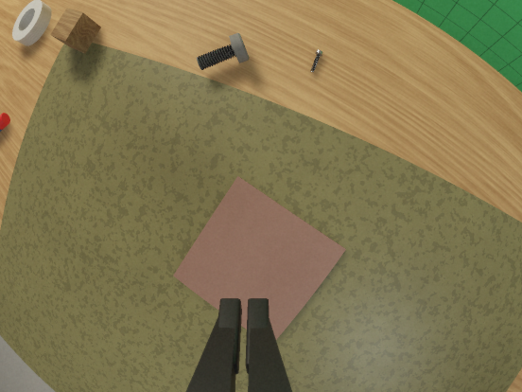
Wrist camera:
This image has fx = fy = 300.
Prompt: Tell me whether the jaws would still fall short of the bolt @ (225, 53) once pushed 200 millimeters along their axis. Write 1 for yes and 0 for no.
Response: 0

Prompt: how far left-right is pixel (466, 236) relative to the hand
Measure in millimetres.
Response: 165 millimeters right.

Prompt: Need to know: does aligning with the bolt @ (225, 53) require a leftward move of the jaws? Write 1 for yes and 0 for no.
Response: 1

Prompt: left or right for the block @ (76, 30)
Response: Left.

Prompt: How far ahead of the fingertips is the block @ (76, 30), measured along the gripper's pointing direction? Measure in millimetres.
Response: 174 millimeters.

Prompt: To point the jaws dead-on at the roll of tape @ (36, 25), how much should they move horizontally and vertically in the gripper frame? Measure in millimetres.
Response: 256 millimeters left, then 149 millimeters up.

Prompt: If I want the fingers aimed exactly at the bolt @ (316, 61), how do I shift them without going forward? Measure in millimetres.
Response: 49 millimeters right, then 87 millimeters up.

